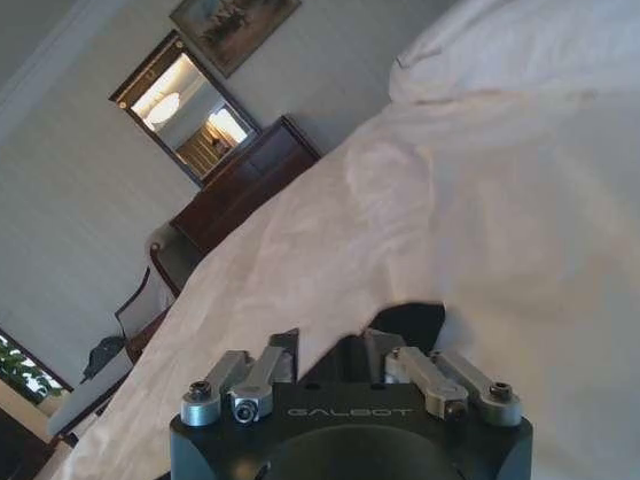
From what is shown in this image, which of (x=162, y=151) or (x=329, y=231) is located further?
(x=162, y=151)

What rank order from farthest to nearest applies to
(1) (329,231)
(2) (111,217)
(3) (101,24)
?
(2) (111,217), (3) (101,24), (1) (329,231)

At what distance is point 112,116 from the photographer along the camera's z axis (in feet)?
11.65

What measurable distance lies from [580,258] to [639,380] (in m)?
0.10

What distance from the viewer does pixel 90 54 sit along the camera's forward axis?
3421 millimetres

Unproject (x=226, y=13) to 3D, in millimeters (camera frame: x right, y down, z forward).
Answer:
(-702, -1699, 3345)

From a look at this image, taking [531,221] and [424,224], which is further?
[424,224]

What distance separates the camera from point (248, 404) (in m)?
0.12

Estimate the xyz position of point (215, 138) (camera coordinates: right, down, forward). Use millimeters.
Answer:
(-844, -814, 3594)

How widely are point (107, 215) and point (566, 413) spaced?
407.0cm

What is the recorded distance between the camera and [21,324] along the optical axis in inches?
159.76

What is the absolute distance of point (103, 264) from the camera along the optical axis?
3907 millimetres

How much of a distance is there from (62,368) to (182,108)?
8.901ft

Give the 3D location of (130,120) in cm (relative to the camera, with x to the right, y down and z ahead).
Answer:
(-152.2, -96.0, 356.3)

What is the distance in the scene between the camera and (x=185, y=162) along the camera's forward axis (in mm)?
3620

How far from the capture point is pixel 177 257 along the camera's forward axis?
3370mm

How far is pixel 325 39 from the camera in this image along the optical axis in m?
3.41

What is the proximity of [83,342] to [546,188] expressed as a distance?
4.56m

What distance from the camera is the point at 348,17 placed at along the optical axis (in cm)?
336.8

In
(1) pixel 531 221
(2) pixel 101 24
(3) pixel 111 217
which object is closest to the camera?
(1) pixel 531 221

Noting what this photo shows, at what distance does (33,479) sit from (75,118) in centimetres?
345.7

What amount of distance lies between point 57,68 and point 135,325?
2.19m

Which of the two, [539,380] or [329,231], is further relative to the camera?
[329,231]
